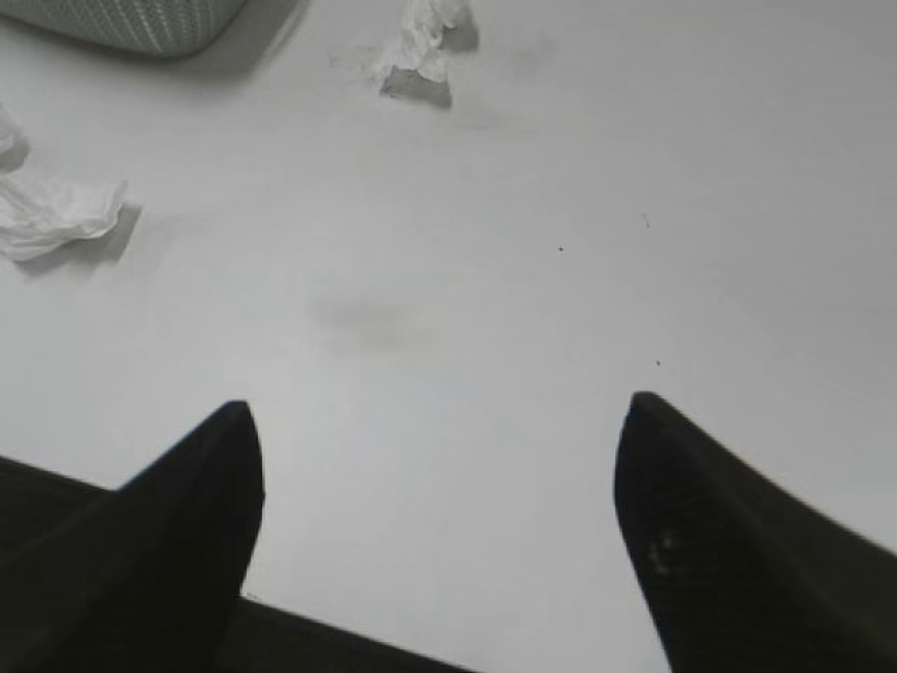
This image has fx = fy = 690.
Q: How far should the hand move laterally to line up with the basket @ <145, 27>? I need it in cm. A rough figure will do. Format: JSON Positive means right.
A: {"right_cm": -16}
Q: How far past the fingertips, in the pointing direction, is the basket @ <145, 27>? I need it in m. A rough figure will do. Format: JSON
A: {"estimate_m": 0.33}
